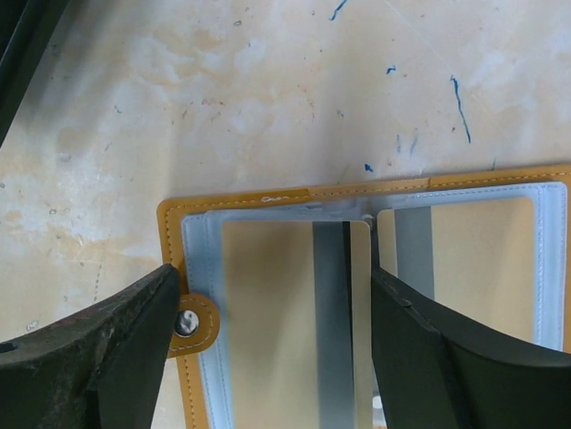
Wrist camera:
### Along the viewing direction, how far away is the unfolded card holder seen at (463, 260), in cm? Just the number.
15.2

### Could you estimate how far the point at (403, 111) is from the camera, in cm? Just the number.
14.6

### What distance separates the point at (389, 178) from the camera, in cm? Just the number.
15.0

### Calculate the distance from the unfolded card holder seen at (463, 260) to the point at (277, 227). (Unit: cm) Just the number.
7.3

